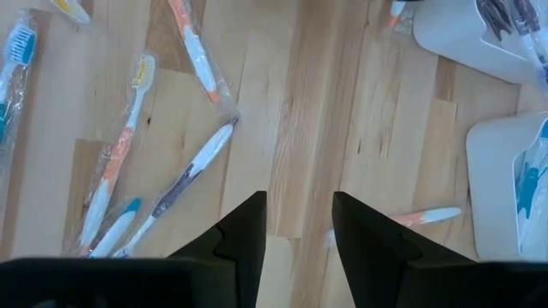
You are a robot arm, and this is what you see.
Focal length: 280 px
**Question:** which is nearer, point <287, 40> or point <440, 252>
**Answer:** point <440, 252>

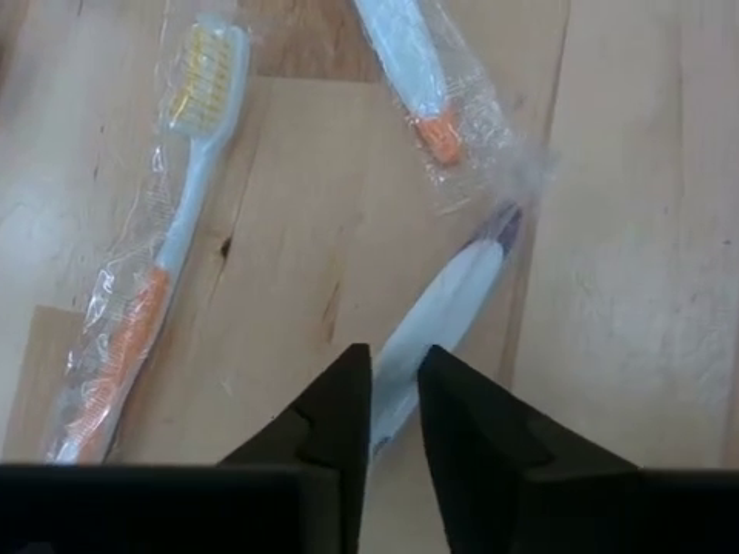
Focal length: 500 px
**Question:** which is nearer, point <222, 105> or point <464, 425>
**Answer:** point <464, 425>

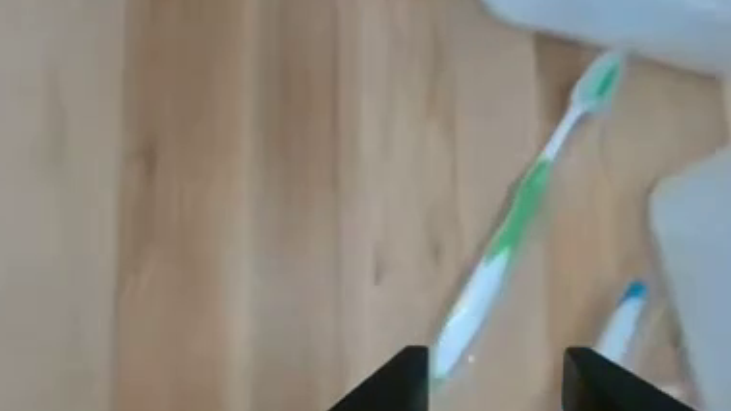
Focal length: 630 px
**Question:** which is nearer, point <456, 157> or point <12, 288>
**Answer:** point <12, 288>

